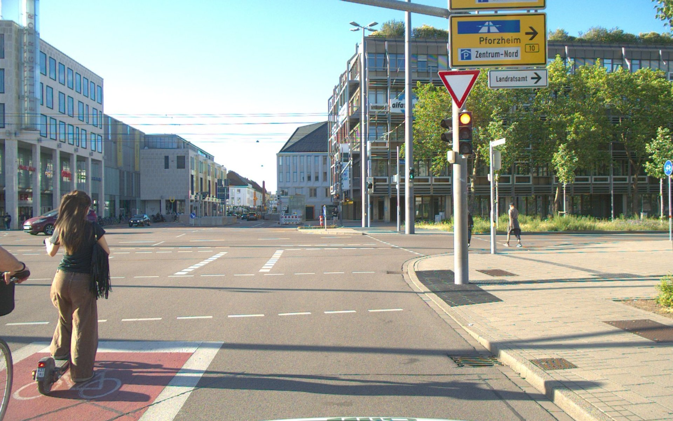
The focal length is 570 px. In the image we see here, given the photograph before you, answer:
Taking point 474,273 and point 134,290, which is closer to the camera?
point 134,290

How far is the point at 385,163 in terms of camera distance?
67.3 m

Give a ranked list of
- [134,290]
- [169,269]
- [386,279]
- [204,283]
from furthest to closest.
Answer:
[169,269] → [386,279] → [204,283] → [134,290]

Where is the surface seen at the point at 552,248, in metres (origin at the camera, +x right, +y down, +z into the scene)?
(7.54, 1.42, 20.23)

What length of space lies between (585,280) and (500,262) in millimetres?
3880

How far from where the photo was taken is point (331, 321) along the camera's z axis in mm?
7641

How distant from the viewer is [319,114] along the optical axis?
34144mm

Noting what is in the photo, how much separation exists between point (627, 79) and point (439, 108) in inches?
840

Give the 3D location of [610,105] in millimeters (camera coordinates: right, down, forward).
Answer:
(27800, -10047, 58615)

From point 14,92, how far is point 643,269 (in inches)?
2542

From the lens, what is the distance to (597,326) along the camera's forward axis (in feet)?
22.8

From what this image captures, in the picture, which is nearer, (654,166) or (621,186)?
(654,166)

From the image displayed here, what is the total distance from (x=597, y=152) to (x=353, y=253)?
48328 mm

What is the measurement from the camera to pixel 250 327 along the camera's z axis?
7254 millimetres

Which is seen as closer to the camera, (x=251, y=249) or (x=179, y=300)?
(x=179, y=300)

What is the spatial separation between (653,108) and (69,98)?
234 feet

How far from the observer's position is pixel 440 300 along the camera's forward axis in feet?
30.5

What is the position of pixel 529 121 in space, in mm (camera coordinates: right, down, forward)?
(18769, -8176, 56588)

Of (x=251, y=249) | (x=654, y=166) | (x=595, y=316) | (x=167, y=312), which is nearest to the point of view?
(x=595, y=316)

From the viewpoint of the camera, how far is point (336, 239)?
2552 cm

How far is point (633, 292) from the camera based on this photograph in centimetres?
942

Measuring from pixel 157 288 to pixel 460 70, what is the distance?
23.2 ft

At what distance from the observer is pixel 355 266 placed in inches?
578
